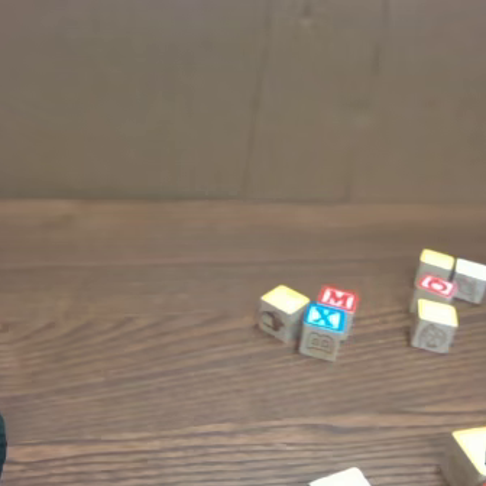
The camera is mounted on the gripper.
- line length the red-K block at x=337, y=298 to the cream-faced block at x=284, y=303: 5cm
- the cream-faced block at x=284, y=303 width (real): 3cm
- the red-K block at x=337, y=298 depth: 40cm
